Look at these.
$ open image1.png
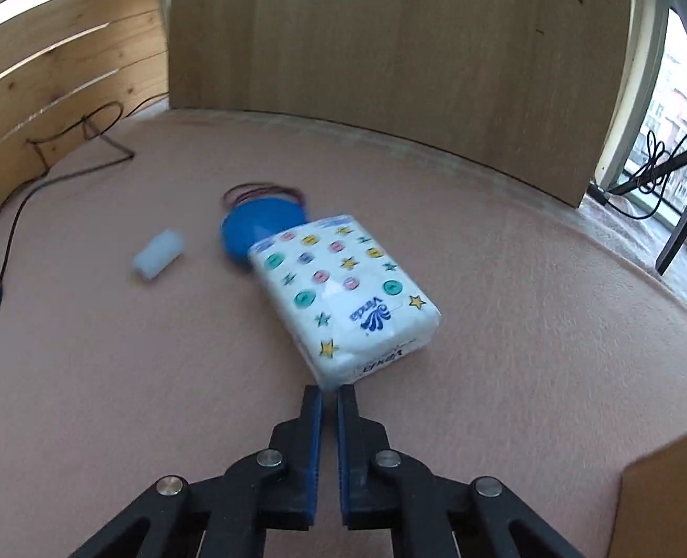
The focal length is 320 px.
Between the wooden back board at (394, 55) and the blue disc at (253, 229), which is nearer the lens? the blue disc
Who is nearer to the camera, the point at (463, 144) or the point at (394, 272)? the point at (394, 272)
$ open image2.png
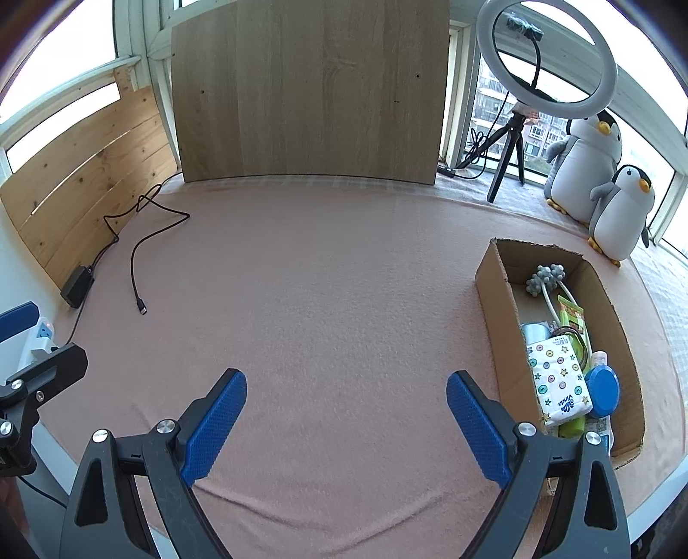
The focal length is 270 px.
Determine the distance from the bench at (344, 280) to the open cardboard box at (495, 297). 166 millimetres
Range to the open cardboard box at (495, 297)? 237 millimetres
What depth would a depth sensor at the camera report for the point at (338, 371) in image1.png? 107 millimetres
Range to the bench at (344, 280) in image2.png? 300 millimetres
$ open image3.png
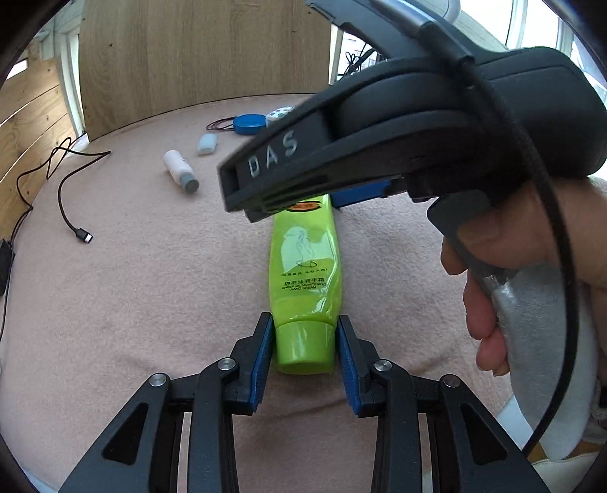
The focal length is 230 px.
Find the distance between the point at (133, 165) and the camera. 216 millimetres
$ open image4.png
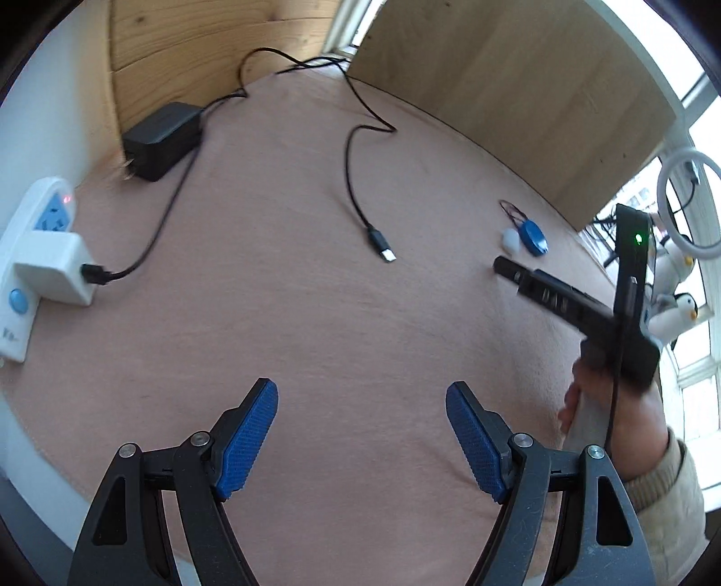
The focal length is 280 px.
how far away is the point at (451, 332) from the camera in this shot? 191 millimetres
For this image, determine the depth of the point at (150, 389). 108 millimetres
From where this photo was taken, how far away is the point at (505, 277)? 227 millimetres
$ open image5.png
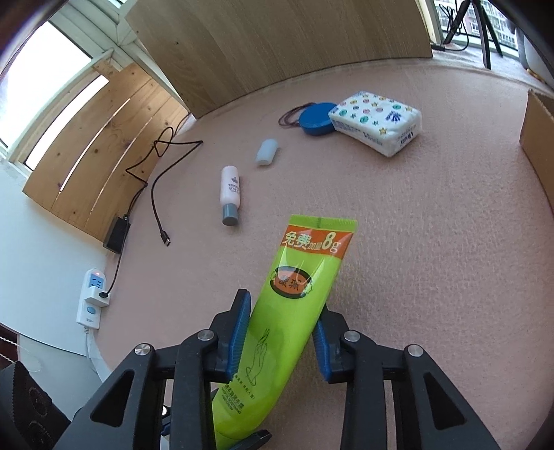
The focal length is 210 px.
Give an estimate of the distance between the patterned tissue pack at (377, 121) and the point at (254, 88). 334 millimetres
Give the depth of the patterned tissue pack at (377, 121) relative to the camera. 139 millimetres
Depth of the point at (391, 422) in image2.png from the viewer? 204 millimetres
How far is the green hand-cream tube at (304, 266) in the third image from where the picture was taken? 124 millimetres
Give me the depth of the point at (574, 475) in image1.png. 98 millimetres
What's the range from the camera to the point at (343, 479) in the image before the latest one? 126 millimetres
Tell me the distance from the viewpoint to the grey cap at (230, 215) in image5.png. 190 millimetres
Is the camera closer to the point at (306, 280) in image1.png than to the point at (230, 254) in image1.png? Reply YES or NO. YES
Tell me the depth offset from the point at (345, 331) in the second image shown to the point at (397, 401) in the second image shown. -44 millimetres
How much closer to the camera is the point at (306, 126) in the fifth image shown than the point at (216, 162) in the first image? 54 millimetres
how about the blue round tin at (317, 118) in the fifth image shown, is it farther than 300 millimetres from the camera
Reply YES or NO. NO
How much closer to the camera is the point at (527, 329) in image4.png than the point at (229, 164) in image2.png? 235 millimetres
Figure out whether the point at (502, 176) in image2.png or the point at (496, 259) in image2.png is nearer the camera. the point at (496, 259) in image2.png
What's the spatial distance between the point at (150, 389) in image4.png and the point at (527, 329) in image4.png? 293 millimetres
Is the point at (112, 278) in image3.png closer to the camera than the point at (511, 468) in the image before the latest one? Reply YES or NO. NO
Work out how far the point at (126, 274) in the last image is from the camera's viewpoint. 291 millimetres
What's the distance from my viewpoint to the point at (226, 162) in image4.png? 182 millimetres
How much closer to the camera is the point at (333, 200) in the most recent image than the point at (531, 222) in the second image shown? 223 millimetres
